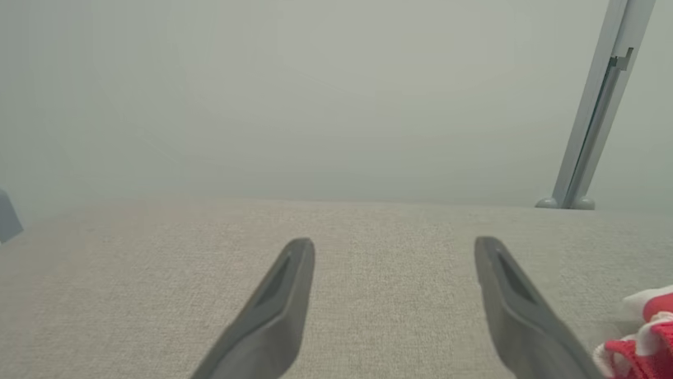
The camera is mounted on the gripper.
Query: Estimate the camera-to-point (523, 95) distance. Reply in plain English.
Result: The z-distance from the camera to point (523, 95) is 0.592 m.
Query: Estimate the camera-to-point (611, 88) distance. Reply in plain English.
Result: The z-distance from the camera to point (611, 88) is 0.581 m.
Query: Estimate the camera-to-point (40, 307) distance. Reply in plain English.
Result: The z-distance from the camera to point (40, 307) is 0.294 m.
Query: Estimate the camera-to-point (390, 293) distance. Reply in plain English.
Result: The z-distance from the camera to point (390, 293) is 0.281 m.
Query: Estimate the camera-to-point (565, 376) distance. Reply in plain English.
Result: The z-distance from the camera to point (565, 376) is 0.060 m.
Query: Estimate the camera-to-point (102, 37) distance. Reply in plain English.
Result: The z-distance from the camera to point (102, 37) is 0.580 m.
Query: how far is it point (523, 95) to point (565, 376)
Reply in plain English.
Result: Point (565, 376) lies at a distance from point (523, 95) of about 0.614 m.
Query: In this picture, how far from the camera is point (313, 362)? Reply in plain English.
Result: The range from the camera to point (313, 362) is 0.233 m.
